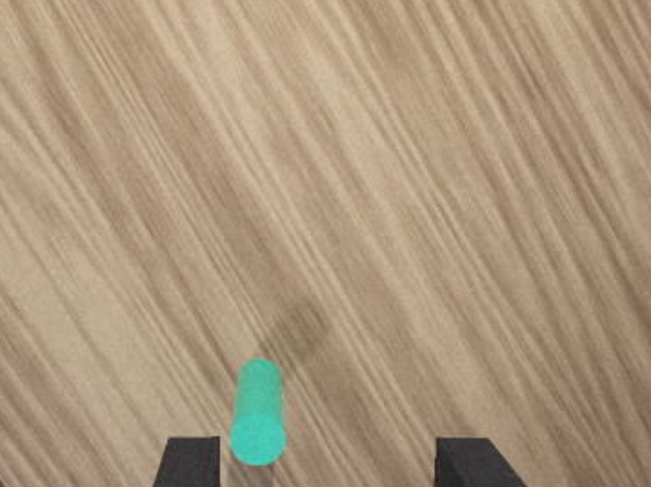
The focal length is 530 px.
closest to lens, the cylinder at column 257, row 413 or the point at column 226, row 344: The cylinder at column 257, row 413.
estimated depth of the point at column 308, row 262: 13.2 inches.
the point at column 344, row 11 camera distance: 12.4 inches.
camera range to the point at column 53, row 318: 12.7 inches.
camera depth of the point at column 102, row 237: 12.5 inches.
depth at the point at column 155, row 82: 12.1 inches.
